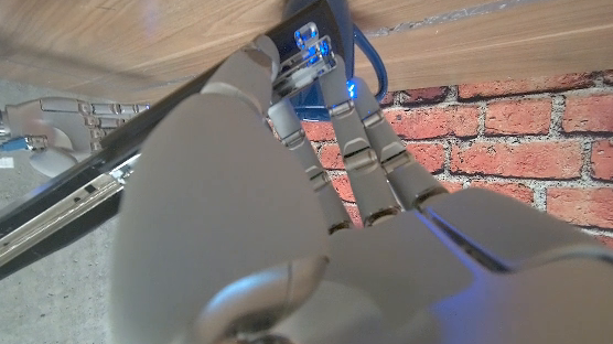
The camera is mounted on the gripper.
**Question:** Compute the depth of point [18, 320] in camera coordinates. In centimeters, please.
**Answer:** Around 61 cm.

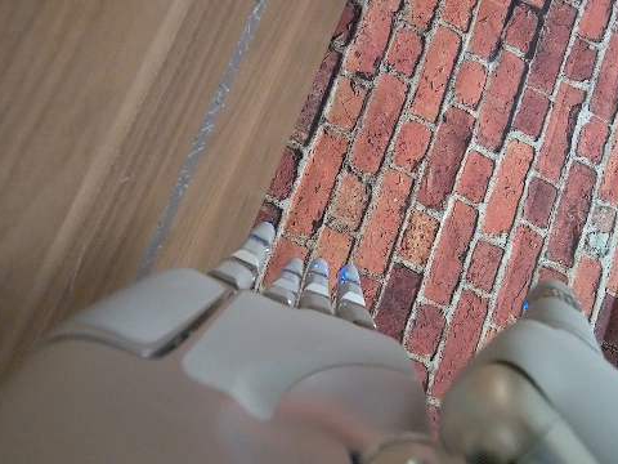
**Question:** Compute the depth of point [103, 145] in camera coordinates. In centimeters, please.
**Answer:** Around 17 cm.

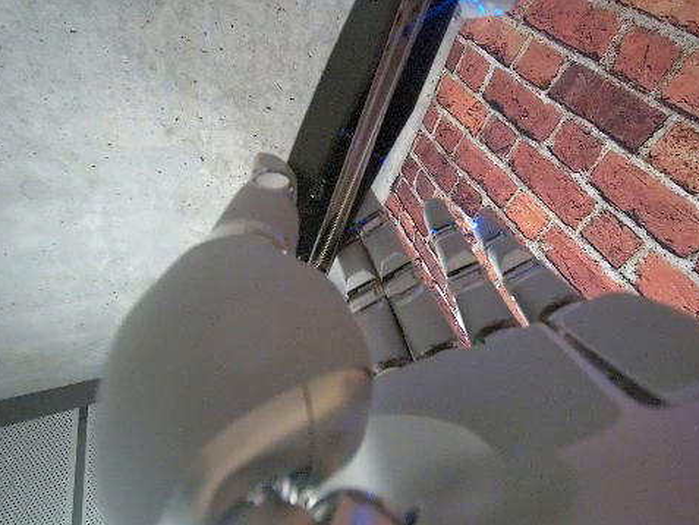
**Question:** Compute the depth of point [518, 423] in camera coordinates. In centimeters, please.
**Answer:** Around 5 cm.

